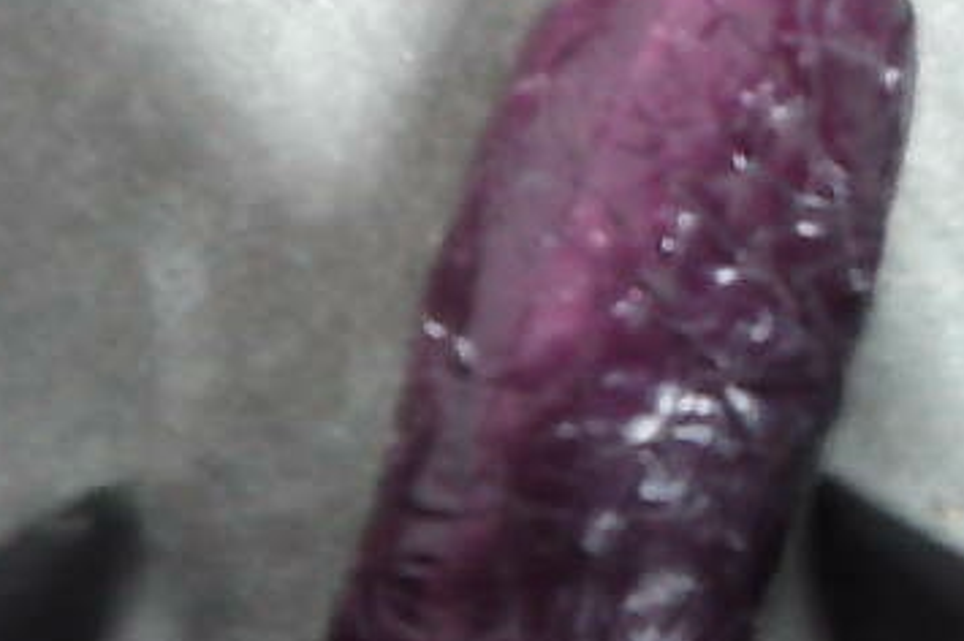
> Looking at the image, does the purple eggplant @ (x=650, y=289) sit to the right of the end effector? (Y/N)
Y
